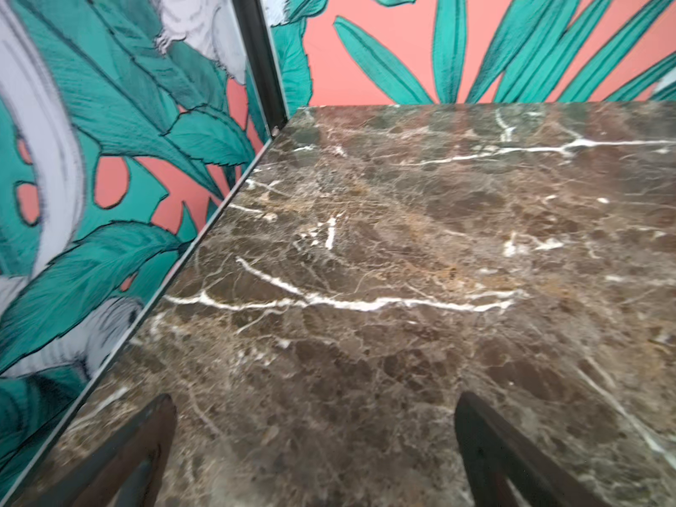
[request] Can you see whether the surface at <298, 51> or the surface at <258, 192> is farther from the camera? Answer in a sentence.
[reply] Out of the surface at <298, 51> and the surface at <258, 192>, the one further from the camera is the surface at <298, 51>.
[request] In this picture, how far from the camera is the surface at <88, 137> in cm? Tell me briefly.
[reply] The surface at <88, 137> is at a depth of 22.0 centimetres.
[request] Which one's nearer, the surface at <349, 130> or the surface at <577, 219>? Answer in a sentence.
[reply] Comparing how far the surface at <349, 130> and the surface at <577, 219> are from the camera, the nearer is the surface at <577, 219>.
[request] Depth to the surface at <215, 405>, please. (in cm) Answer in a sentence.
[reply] The distance between the lens and the surface at <215, 405> is 18.9 centimetres.
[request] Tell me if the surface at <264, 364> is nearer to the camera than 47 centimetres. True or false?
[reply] true
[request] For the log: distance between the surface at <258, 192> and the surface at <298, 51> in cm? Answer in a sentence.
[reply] In the real scene, the surface at <258, 192> and the surface at <298, 51> are separated by 23.0 centimetres, point to point.
